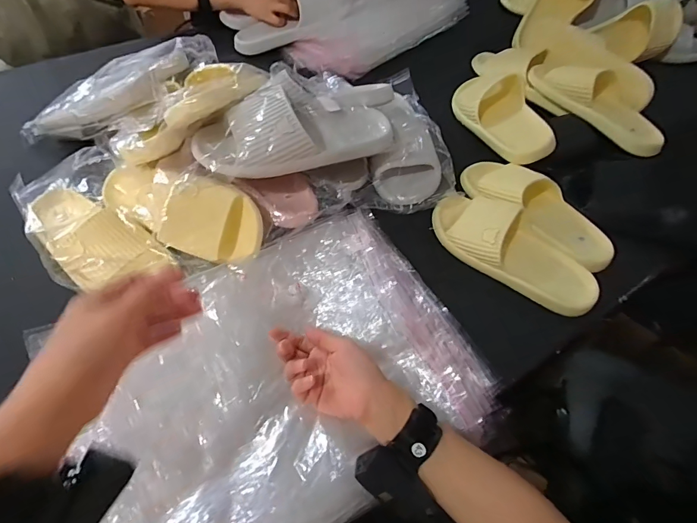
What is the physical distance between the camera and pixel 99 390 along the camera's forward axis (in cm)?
25.6

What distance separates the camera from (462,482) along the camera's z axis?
0.375 metres

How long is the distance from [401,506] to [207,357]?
9.93 inches

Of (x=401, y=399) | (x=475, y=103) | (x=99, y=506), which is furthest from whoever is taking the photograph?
(x=475, y=103)

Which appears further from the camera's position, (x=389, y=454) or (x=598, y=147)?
(x=598, y=147)

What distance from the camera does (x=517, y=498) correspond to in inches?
14.34

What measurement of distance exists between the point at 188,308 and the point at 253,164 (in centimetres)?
23.5

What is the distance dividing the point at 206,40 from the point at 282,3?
0.389 meters

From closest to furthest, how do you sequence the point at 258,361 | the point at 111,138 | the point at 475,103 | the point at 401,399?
the point at 401,399 → the point at 258,361 → the point at 111,138 → the point at 475,103

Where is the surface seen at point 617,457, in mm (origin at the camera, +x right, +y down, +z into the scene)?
(465, 340, 685)

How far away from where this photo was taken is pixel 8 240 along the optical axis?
567 millimetres

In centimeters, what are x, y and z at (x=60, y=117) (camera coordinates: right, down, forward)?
(-43.2, -21.6, 59.5)

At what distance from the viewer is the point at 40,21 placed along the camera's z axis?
1.049 m

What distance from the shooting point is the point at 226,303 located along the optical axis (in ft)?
1.548

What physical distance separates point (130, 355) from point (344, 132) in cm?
40.8

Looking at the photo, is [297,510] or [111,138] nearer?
[297,510]

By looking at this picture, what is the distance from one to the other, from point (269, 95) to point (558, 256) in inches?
17.61

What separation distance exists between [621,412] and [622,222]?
0.355 m

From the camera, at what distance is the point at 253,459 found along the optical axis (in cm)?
39.6

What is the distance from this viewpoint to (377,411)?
0.395 meters

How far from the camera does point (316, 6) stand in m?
0.962

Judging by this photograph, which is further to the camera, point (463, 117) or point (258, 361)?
point (463, 117)

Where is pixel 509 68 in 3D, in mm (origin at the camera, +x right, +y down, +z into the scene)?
(307, -368, 756)
